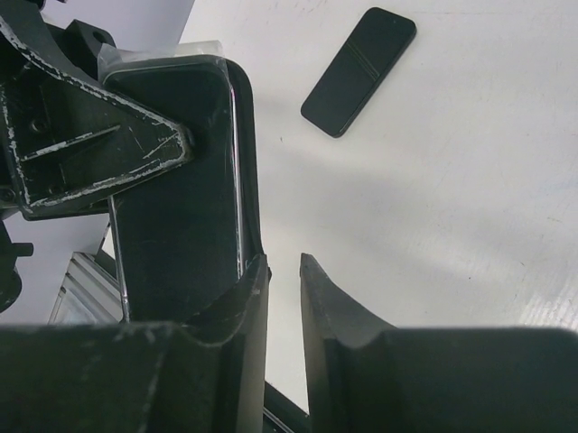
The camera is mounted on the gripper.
1. How far off is the spot at pixel <132, 279> from whoever took this picture?
16.2 cm
2. How far would I have to move to get from the spot at pixel <132, 279> to the spot at pixel <421, 286> in a straight line?
25.7 cm
3. Quick one: depth of the spot at pixel <421, 286>?
32.7 cm
4. How far away does the spot at pixel <281, 284> sit from the point where this was shot?
40.7 cm
